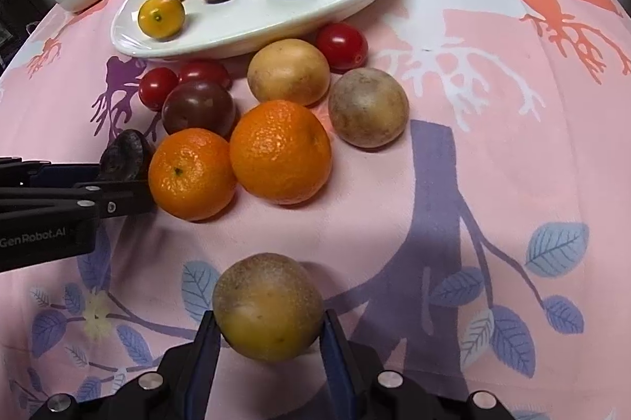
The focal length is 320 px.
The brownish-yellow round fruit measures 36 mm across.
